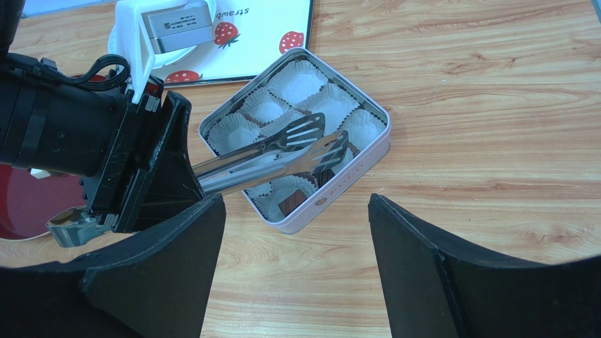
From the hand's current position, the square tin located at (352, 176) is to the right.
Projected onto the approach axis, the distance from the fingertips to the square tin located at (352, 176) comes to 137 mm.
